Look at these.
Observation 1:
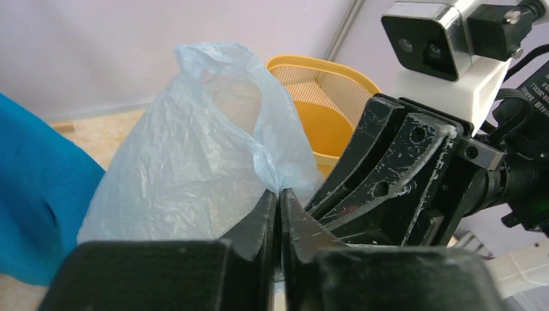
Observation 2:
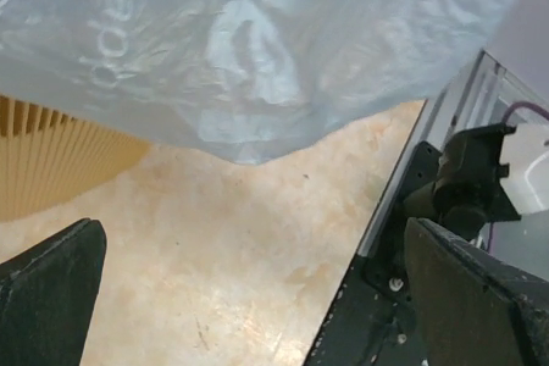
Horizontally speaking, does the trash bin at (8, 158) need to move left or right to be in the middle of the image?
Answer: Right.
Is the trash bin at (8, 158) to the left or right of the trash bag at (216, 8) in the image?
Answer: Left.
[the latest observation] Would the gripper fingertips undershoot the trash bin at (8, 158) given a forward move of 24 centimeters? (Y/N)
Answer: N.
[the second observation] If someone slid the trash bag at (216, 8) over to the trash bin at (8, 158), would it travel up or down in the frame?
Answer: Down.
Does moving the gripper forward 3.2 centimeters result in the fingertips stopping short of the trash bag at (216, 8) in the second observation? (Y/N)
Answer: Y.
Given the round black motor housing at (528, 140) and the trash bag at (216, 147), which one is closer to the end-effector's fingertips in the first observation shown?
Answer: The trash bag.
